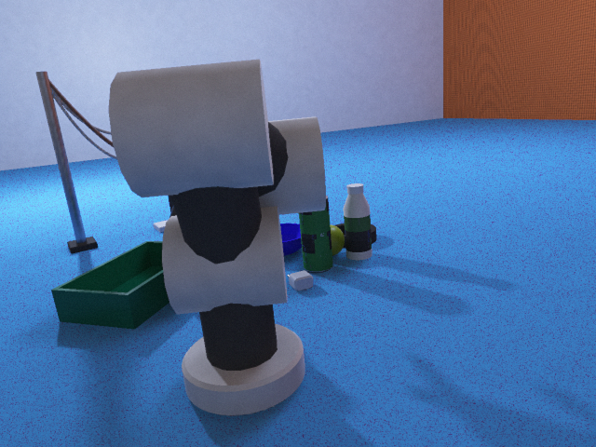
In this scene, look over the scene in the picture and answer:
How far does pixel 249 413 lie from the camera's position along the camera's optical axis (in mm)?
429

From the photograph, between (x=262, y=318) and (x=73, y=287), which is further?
(x=73, y=287)

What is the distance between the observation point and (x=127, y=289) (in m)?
0.770

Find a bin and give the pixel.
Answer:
(116, 280)

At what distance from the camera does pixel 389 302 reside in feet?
2.092

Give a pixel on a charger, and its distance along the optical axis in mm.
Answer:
[301, 280], 697 mm

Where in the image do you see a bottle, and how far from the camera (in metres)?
(357,223), 0.791 metres

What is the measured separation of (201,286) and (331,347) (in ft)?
0.673

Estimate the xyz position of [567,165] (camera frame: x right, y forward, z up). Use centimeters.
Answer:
(91.0, 147.8, 19.7)

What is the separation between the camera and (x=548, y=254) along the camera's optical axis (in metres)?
0.754

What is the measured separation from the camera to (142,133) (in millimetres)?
314

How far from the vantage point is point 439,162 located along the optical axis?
5.805 feet

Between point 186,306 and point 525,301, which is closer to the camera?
point 186,306

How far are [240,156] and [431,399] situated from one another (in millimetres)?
302

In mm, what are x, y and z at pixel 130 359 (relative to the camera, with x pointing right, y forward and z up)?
(-210, 551, -172)

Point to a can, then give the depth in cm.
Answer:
(316, 240), 74.8 cm

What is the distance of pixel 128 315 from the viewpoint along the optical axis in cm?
62.5

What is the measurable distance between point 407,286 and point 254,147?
442mm

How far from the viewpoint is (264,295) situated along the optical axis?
42.0cm

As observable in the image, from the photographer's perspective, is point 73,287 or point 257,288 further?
point 73,287

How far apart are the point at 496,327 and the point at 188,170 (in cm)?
43.0
